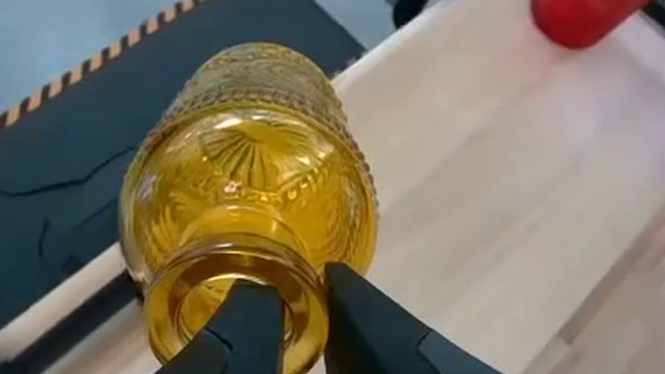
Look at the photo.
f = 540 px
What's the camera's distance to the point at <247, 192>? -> around 11.6 centimetres
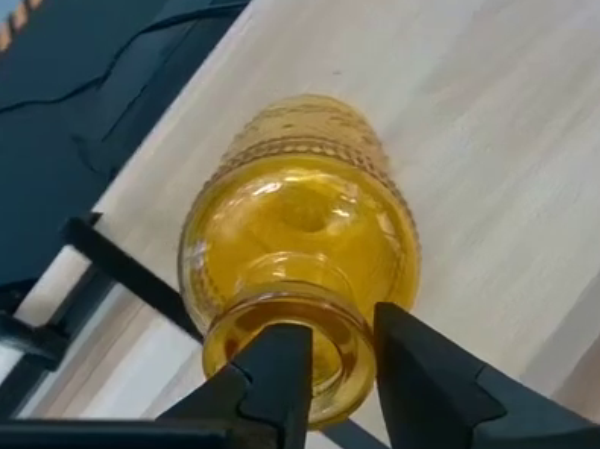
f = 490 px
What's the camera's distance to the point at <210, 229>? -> around 11.9 centimetres
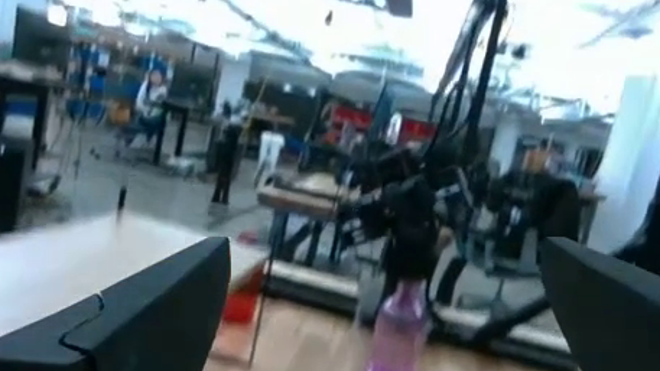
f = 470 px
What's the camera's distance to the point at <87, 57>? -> around 502.0 centimetres
